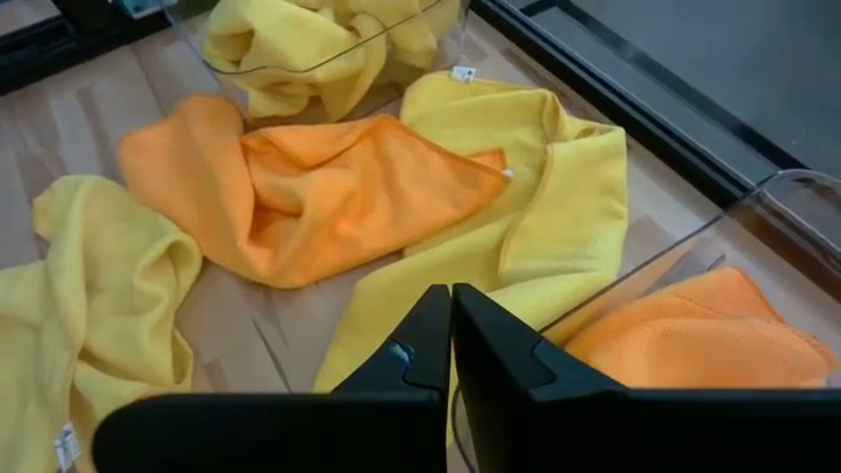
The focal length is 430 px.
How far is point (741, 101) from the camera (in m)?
1.495
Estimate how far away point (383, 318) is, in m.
0.303
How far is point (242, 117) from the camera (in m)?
0.390
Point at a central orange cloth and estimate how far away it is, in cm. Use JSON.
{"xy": [309, 191], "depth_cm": 31.7}
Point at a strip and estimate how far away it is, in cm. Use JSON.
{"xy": [552, 197], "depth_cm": 31.6}
